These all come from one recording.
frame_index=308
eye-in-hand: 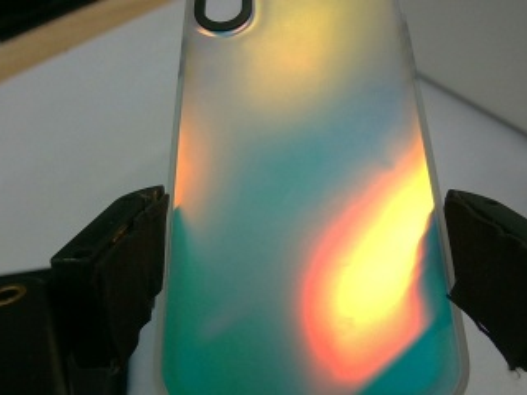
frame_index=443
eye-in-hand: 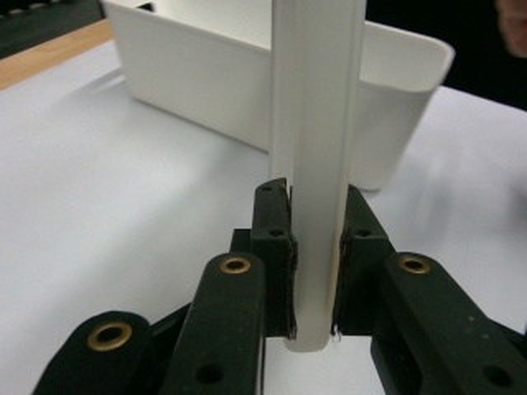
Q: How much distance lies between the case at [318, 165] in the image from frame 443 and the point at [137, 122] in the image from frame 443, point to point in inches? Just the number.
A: 11.7
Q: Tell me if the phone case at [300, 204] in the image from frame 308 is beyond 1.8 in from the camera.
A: yep
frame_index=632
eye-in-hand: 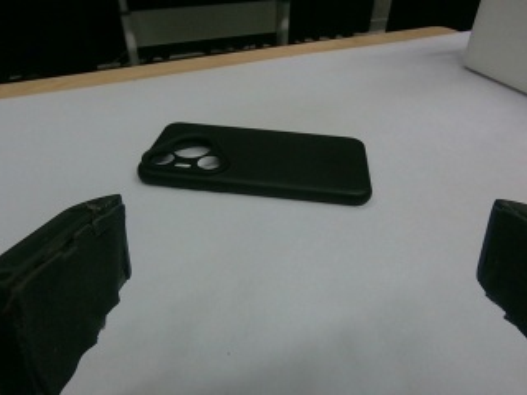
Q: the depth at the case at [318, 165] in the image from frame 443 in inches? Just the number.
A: 2.8
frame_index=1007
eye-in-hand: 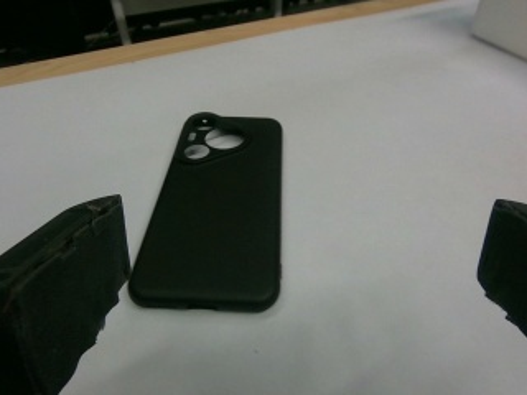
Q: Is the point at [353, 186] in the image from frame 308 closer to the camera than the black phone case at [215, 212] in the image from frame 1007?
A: yep
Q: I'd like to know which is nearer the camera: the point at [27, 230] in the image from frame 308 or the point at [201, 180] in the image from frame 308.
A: point at [201, 180] in the image from frame 308
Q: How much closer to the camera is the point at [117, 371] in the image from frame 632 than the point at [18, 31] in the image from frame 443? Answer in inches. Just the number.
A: 65.6
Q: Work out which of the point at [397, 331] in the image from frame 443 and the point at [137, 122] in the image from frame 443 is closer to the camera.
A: point at [397, 331] in the image from frame 443
